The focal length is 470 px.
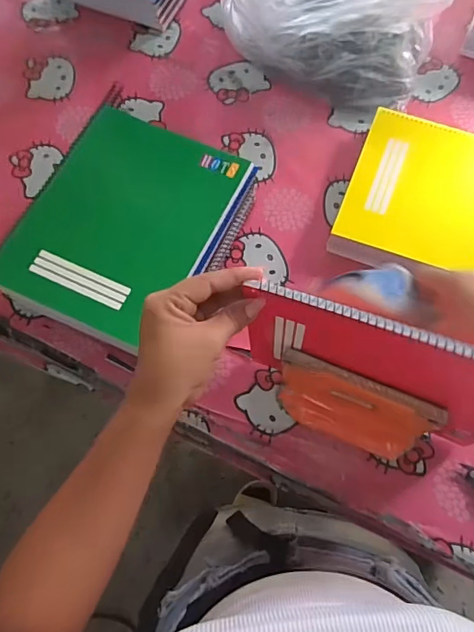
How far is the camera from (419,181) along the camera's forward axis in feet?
1.86

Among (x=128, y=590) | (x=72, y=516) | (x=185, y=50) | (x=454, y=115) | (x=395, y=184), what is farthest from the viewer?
(x=185, y=50)

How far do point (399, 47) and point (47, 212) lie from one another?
0.50 metres

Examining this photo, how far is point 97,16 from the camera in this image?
75.9cm

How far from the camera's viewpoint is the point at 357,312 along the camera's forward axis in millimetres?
335

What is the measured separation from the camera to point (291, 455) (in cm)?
50.1

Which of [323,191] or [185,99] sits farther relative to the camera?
[185,99]

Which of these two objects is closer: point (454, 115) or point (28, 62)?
point (454, 115)

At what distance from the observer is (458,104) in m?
0.66

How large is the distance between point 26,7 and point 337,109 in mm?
514

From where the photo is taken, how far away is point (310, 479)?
0.49m

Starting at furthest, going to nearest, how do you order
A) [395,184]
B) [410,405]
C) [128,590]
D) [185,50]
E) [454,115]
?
[185,50], [454,115], [395,184], [128,590], [410,405]

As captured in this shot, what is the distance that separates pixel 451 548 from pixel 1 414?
133.3 cm

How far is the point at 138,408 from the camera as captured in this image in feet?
1.08

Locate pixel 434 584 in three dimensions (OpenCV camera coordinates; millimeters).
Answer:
(527, 716, 1186)

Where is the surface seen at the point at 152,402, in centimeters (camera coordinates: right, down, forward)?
(-5.8, 6.0, 32.8)

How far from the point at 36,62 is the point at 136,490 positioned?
673 millimetres

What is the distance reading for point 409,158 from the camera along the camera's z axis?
0.58 m

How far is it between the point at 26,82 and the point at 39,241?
32.4 cm

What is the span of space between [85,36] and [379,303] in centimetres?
64.1

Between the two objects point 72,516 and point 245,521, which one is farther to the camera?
point 245,521

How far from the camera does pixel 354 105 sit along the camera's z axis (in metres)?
0.65

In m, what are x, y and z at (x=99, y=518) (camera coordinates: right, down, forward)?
(-0.092, 0.138, 0.321)
